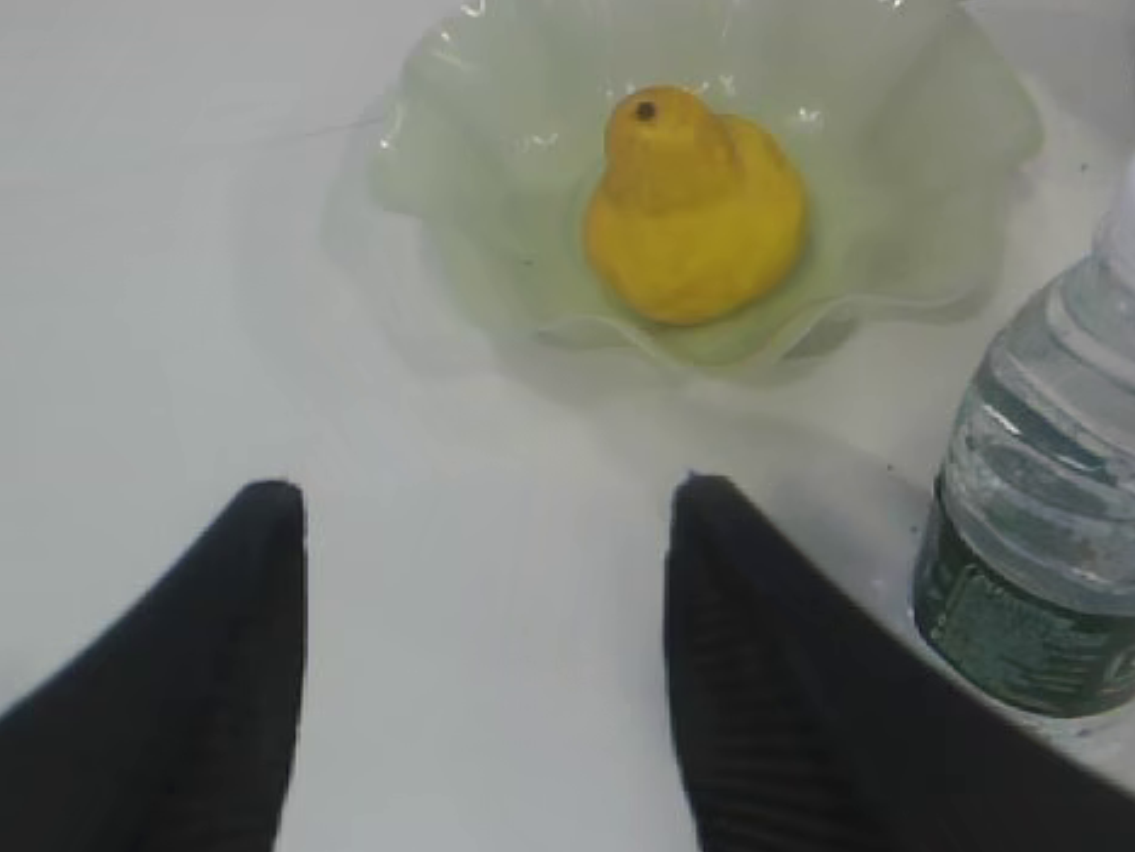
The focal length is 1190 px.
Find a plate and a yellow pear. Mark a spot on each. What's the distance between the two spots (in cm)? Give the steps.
Plate: at (486, 108), depth ≈ 46.5 cm
Yellow pear: at (692, 205), depth ≈ 37.4 cm
Gap across the image ≈ 7.5 cm
Depth gap = 46.5 − 37.4 = 9.1 cm
Total distance = √(gap across the image² + depth gap²) = √(7.5² + 9.1²) = 11.8 cm
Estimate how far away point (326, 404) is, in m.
0.416
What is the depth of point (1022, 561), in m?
0.256
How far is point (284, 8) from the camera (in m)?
0.577
